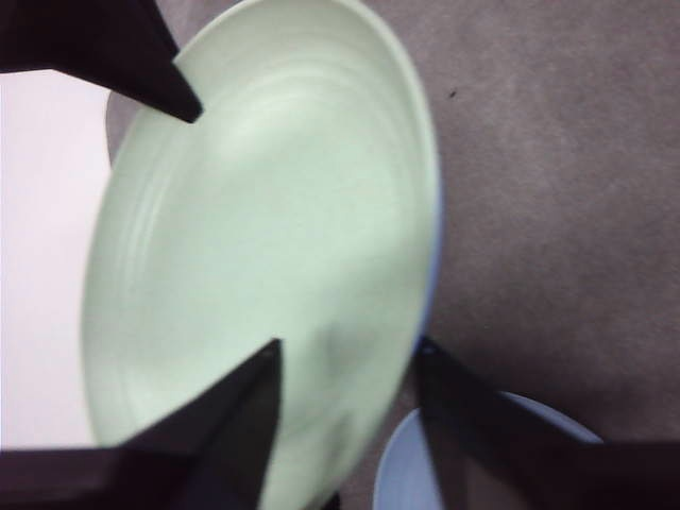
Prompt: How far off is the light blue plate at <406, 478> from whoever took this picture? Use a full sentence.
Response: The light blue plate at <406, 478> is at a depth of 0.335 m.

